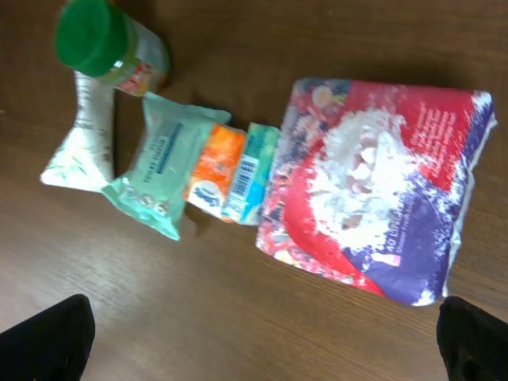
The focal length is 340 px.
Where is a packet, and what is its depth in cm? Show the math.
Position in the image: (145, 192)
Opposite edges: (137, 221), (186, 104)
Span in the image = √((186 - 137)² + (221 - 104)²) = 127 px
True span ≈ 11.7 cm
Distance from the camera = focal length · true span / span in the image = 340 · 11.7 / 127 = 31.3 cm
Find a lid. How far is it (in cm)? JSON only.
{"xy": [91, 36], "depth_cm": 28.7}
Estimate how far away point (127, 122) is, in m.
0.38
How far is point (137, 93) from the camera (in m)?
0.35
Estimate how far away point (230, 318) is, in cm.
31.0
